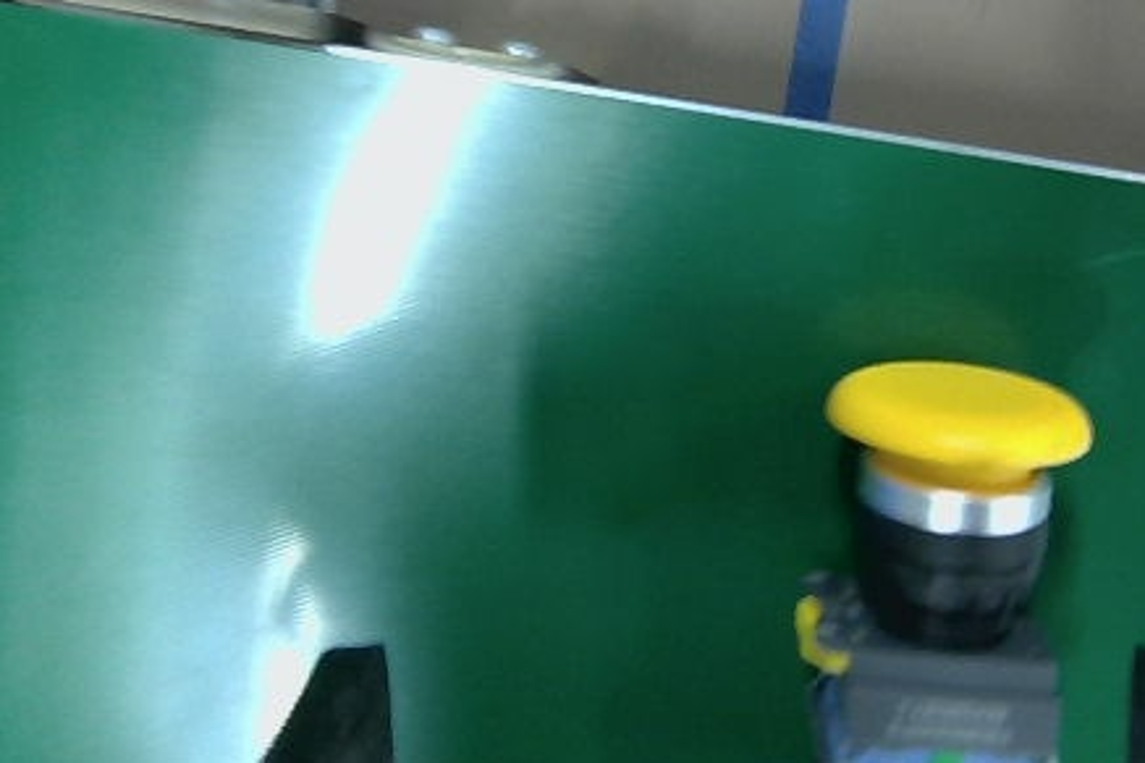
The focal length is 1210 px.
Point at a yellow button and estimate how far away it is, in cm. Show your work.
Position in the image: (947, 426)
Edge pixels: (830, 410), (1087, 442)
Size in the image = sqrt((1087 - 830)^2 + (442 - 410)^2) = 259 px
Real size: about 4.3 cm
Depth = focal length * real size / size in the image = 1210 * 4.3 / 259 = 20.1 cm
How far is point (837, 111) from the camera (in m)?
0.27
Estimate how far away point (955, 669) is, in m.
0.19
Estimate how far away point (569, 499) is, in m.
0.22
